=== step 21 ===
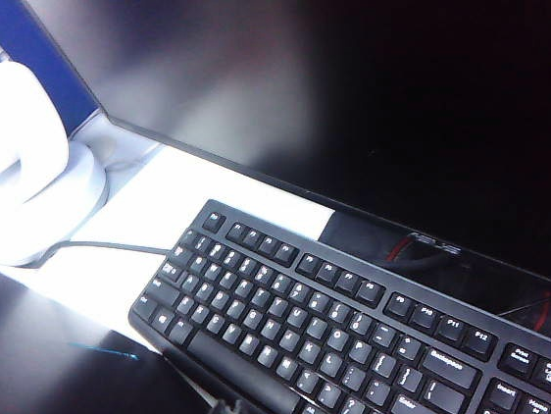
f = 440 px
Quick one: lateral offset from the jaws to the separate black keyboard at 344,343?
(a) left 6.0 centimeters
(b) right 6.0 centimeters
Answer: b
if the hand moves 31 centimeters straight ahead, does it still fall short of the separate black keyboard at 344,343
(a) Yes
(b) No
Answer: b
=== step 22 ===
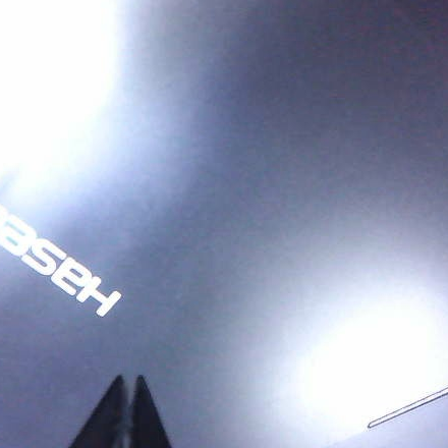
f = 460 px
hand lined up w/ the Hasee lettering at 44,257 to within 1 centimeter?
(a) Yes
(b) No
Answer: b
